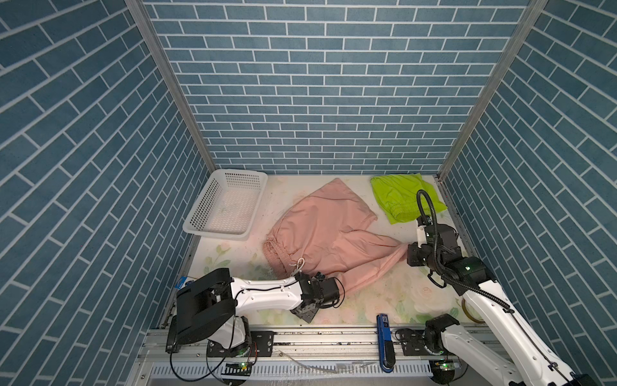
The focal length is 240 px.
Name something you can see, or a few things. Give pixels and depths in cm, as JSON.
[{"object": "blue handheld tool", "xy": [383, 321], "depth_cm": 76.6}]
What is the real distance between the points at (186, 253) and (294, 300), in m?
0.693
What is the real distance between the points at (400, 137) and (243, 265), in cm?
89.2
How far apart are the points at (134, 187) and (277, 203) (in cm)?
54.7
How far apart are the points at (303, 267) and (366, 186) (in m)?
0.544
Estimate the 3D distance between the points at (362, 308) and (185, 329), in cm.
58.3
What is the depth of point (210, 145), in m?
1.142
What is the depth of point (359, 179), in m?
1.249
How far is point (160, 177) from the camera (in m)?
0.839
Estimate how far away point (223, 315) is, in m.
0.416
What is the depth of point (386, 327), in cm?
74.8
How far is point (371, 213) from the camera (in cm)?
106.5
